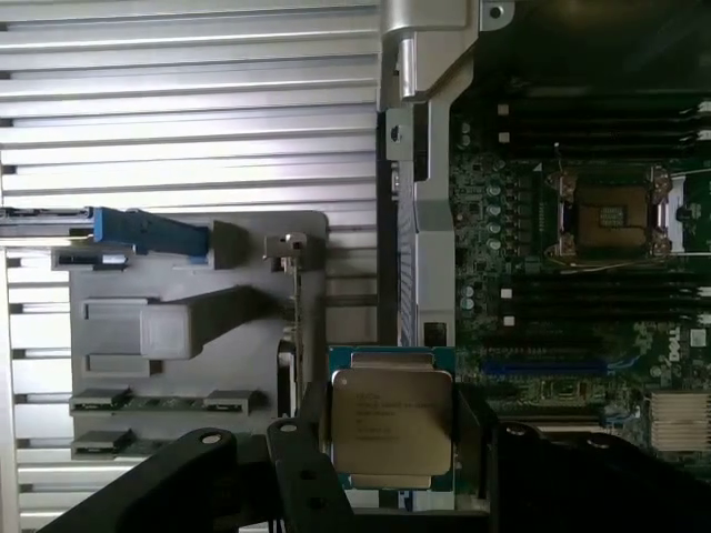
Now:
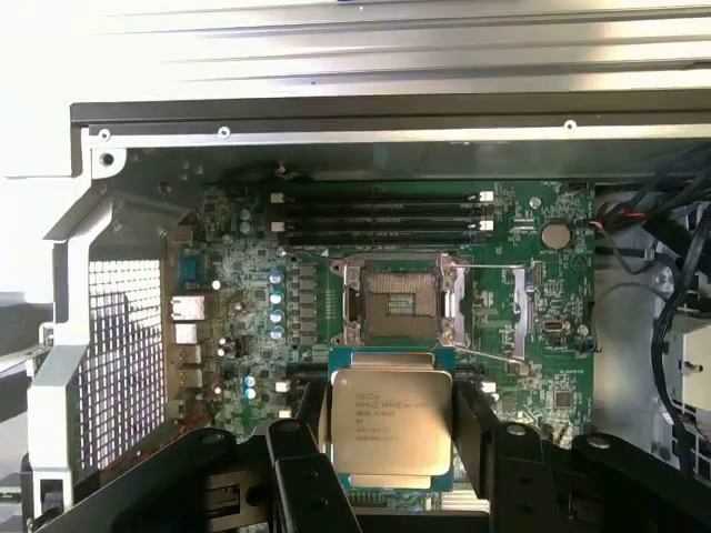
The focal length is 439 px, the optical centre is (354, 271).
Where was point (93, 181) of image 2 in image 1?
[480, 34]
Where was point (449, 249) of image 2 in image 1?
[660, 162]
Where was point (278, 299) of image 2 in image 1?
[498, 210]
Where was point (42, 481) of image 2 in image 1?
[426, 324]
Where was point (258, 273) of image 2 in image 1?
[472, 187]
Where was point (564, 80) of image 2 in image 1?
out of view
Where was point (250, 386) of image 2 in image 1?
[469, 297]
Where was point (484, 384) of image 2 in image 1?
[703, 289]
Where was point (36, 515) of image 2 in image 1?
hidden
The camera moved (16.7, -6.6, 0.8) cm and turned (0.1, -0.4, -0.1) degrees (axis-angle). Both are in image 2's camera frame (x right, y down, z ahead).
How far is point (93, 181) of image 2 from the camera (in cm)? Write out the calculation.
Same point in image 1: (480, 34)
Lens distortion: small
Without the rotation = (480, 34) rotated by (-0.1, 0.4, 0.1) degrees = (484, 35)
Shift in x = 484 - 93 = 391 px
Pixels from centre = 484 - 354 = 130 px
Depth = (focal length · move right - pixels from centre · move ahead) / shift = (439 · 16.7 - 130 · 0.8) / 391 = (7331.3 - 104) / 391 = 7227.3 / 391 = 18.5 cm
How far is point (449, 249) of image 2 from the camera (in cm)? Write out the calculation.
Same point in image 1: (660, 162)
Lens distortion: small
Without the rotation = (660, 162) rotated by (-0.1, 0.4, 0.1) degrees = (665, 163)
Shift in x = 665 - 449 = 216 px
Pixels from centre = 665 - 354 = 311 px
Depth = (focal length · move right - pixels from centre · move ahead) / shift = (439 · 16.7 - 311 · 0.8) / 216 = (7331.3 - 248.8) / 216 = 7082.5 / 216 = 32.8 cm
